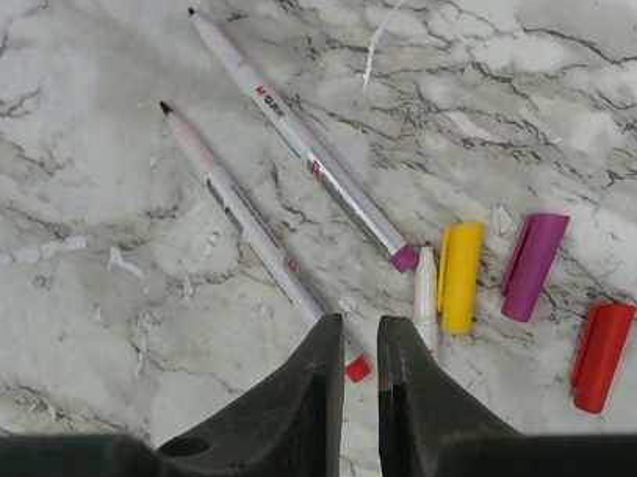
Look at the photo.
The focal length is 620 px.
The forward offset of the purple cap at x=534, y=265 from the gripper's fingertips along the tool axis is 0.055 metres.
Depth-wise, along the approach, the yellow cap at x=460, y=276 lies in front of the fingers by 0.055 metres.
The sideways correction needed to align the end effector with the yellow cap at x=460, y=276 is 0.033 metres right.
